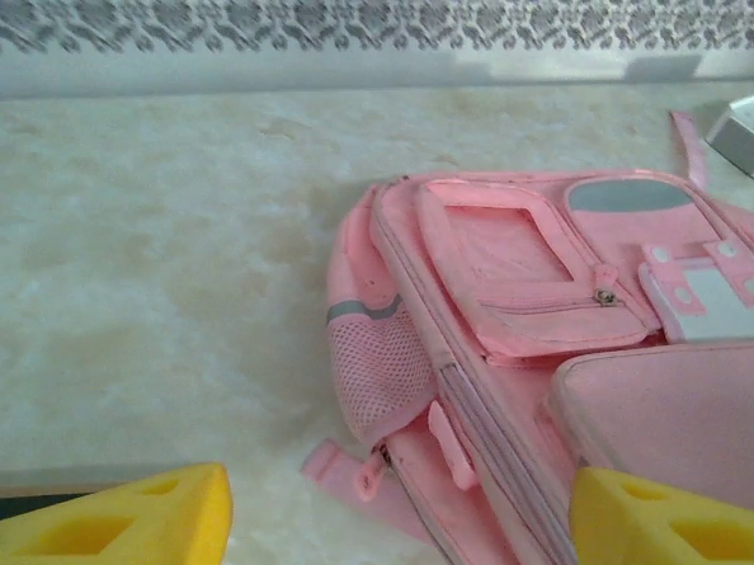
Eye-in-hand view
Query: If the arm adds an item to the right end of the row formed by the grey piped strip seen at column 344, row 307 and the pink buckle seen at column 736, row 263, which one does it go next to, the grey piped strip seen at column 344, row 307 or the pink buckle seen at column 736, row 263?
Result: the pink buckle
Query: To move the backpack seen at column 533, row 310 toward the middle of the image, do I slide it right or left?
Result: left
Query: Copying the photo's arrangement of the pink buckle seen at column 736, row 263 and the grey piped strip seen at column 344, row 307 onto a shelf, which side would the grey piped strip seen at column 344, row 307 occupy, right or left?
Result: left
